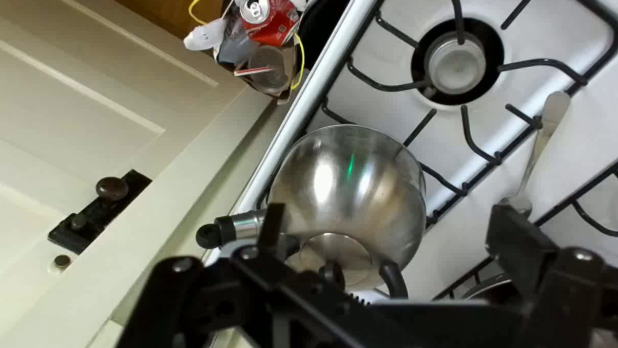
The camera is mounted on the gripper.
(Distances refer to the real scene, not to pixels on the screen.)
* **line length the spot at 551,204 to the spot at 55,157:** 0.97 m
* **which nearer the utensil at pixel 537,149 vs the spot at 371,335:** the spot at 371,335
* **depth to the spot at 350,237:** 0.41 m
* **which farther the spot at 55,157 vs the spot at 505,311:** the spot at 55,157
